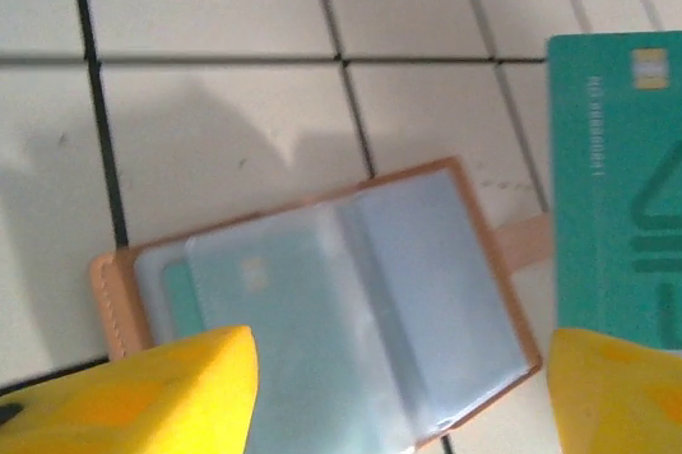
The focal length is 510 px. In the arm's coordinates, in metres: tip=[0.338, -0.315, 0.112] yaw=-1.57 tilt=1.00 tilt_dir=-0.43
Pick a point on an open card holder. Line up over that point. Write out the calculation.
Open card holder: pixel (332, 293)
Going straight down, the gripper lands at: (243, 367)
Error right in the image ≈ 0.028 m
Error up in the image ≈ 0.026 m
Image right, in the arm's axes = (cos(yaw), sin(yaw)) = (cos(-1.57), sin(-1.57)) = (0.001, -1.000)
Image up, in the arm's axes = (-sin(yaw), cos(yaw)) = (1.000, 0.001)
Move = error right × image right + error up × image up = 0.028 × (0.001, -1.000) + 0.026 × (1.000, 0.001) = (0.026, -0.028) m
New position = tip + move = (0.338, -0.315) + (0.026, -0.028) = (0.364, -0.343) m
Distance to move = √(0.026² + (-0.028)²) = 0.038 m
Lined up before the move (within 0.02 m)? 0.038 ≥ 0.02, so no
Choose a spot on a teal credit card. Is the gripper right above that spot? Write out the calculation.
Teal credit card: pixel (649, 179)
Going straight down, the gripper lands at: (243, 367)
Error right in the image ≈ 0.070 m
Error up in the image ≈ 0.045 m
Image right, in the arm's axes = (cos(yaw), sin(yaw)) = (cos(-1.57), sin(-1.57)) = (0.001, -1.000)
Image up, in the arm's axes = (-sin(yaw), cos(yaw)) = (1.000, 0.001)
Move = error right × image right + error up × image up = 0.070 × (0.001, -1.000) + 0.045 × (1.000, 0.001) = (0.045, -0.070) m
New position = tip + move = (0.338, -0.315) + (0.045, -0.070) = (0.383, -0.385) m
Distance to move = √(0.045² + (-0.070)²) = 0.083 m
Lined up (within 0.02 m)? 0.083 ≥ 0.02, so no
